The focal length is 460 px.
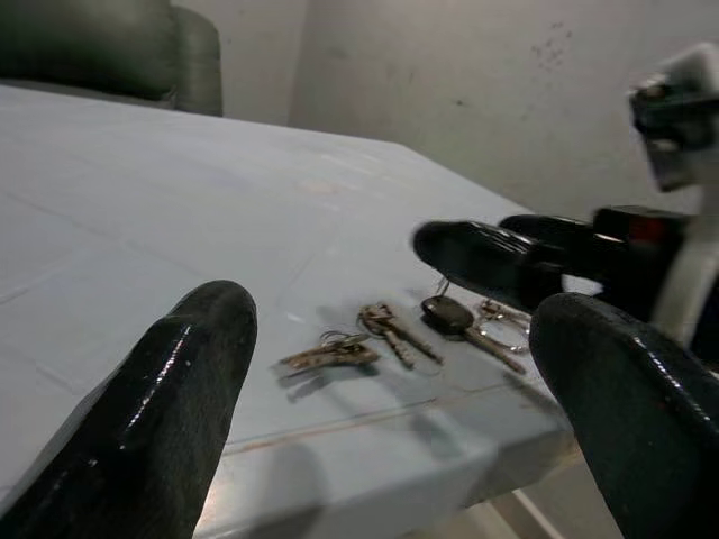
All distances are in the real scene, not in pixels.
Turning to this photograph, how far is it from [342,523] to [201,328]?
0.14 meters

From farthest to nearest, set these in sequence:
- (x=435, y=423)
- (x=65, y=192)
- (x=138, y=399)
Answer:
(x=65, y=192), (x=435, y=423), (x=138, y=399)

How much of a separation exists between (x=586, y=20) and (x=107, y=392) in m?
1.10

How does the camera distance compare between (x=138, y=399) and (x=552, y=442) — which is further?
(x=552, y=442)

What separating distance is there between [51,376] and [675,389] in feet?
0.69

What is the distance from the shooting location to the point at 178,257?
0.996ft

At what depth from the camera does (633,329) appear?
76 mm

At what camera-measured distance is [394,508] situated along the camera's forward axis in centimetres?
19.1

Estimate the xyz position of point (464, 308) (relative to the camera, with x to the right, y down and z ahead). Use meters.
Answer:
(0.069, 0.025, 0.313)

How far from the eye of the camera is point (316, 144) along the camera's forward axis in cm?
79.2

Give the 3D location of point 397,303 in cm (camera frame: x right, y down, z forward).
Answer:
(2.3, 2.2, 31.5)

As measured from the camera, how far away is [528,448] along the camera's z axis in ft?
0.76

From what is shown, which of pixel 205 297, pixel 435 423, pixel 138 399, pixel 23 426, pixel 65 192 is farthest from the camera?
pixel 65 192

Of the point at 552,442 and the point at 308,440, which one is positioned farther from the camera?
the point at 552,442

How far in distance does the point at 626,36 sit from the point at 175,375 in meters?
1.05

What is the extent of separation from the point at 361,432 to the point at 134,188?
0.33 metres

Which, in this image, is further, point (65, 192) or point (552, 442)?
point (65, 192)

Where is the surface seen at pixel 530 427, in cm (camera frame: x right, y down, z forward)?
(8.5, 8.0, 23.3)

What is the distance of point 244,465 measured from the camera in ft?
0.56

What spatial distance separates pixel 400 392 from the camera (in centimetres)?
22.9

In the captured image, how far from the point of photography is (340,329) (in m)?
0.27

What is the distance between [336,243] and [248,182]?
169 millimetres

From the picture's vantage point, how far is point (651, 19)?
2.713ft
